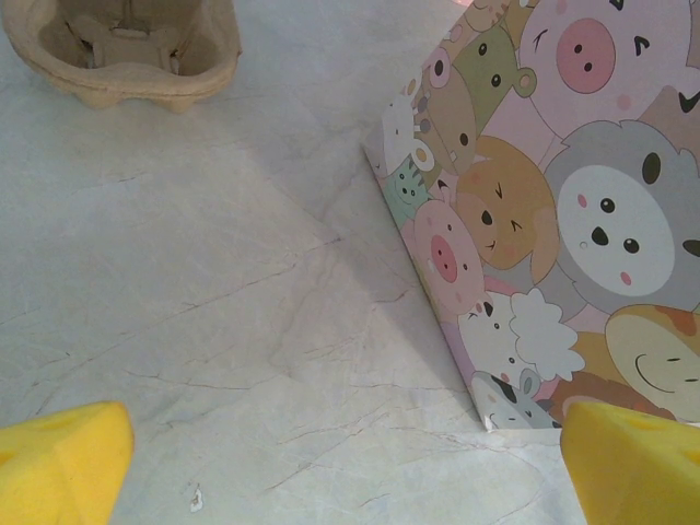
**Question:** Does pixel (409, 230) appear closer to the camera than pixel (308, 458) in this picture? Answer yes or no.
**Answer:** no

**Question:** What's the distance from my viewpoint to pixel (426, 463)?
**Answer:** 24.6 cm

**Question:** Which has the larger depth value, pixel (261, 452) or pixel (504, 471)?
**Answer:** pixel (504, 471)

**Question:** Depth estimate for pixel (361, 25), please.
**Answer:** 34.8 cm

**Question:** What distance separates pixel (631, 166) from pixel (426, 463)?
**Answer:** 18.6 cm

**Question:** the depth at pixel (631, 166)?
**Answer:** 14.8 cm

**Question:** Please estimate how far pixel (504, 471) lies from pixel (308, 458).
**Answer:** 12.8 cm

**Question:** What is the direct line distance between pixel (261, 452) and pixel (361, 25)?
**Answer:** 32.3 cm

